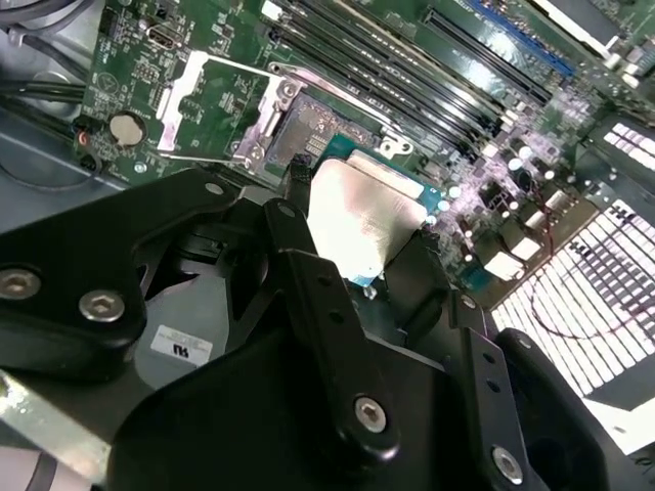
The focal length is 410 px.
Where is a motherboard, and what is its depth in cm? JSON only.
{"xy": [476, 97], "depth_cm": 24.3}
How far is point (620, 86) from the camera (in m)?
0.18
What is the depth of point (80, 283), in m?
0.06
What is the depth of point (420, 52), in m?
0.23
